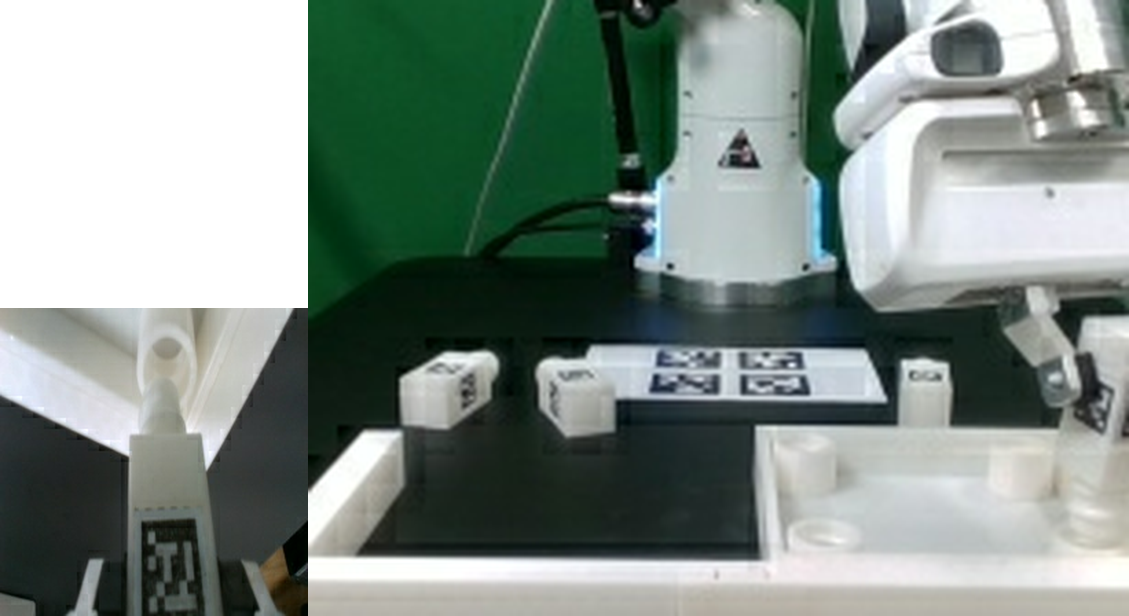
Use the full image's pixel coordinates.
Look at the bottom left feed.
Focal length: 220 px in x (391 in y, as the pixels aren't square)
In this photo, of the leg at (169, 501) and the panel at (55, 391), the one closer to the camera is the leg.
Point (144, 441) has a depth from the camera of 3 in.
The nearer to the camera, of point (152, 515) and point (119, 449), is point (152, 515).
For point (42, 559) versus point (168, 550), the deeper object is point (42, 559).
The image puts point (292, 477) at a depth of 8 in.
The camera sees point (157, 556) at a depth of 3 in.
